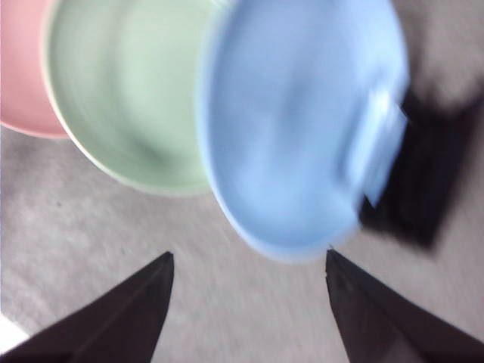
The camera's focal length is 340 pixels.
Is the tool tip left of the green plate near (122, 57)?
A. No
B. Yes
A
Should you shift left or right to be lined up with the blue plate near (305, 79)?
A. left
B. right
B
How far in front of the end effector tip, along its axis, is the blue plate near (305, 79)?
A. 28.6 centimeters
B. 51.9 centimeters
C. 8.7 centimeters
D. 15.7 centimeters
D
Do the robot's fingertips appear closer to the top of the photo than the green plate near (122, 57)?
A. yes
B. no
B
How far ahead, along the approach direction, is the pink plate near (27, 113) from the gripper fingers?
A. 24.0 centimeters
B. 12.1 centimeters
A
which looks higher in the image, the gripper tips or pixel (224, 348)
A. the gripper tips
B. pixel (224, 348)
A
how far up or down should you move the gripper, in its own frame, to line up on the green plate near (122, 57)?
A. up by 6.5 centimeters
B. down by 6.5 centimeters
A
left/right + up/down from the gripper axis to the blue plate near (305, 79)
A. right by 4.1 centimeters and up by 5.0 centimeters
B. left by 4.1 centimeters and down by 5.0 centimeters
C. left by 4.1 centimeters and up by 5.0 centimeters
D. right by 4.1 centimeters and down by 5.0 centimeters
A
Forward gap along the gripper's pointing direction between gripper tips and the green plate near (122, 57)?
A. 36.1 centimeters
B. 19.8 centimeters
B
